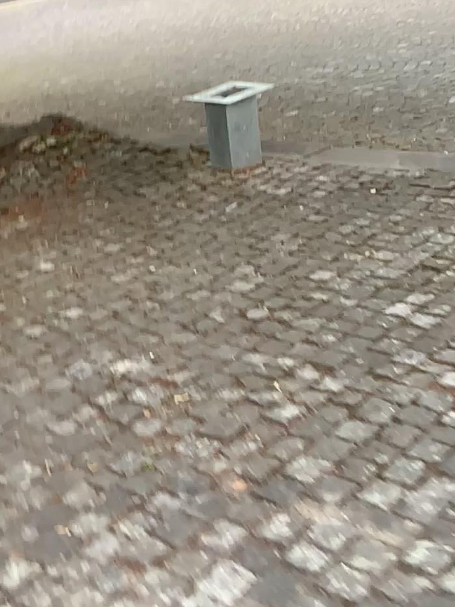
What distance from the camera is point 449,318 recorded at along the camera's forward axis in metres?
3.47

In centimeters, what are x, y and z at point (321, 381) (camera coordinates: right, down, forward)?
(27, 23, 314)

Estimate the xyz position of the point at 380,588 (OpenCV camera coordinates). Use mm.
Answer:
(313, 582, 2269)

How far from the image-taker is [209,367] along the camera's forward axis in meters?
3.32

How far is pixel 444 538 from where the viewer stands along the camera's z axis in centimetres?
240

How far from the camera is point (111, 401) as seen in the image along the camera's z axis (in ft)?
10.4

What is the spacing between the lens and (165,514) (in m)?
2.58

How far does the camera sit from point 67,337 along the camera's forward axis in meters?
3.64

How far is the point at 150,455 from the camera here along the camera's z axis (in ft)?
9.34

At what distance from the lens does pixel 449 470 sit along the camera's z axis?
264 cm

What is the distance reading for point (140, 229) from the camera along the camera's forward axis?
4664mm

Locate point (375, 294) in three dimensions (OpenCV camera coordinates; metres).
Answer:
(0.52, -0.04, 3.73)
